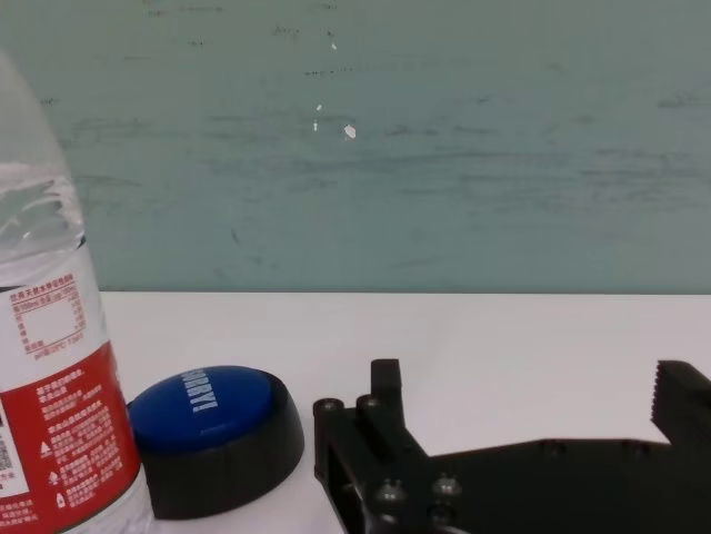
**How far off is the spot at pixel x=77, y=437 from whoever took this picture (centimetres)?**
22.0 cm.

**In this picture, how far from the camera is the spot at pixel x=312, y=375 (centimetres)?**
39.9 cm.

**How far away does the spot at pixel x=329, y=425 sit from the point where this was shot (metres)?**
0.140 m.

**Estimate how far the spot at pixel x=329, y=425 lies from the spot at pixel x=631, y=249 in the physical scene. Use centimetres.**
37.7 cm.

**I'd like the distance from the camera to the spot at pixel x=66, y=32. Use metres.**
0.516 m.

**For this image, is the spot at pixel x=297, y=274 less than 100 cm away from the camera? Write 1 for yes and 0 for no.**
1

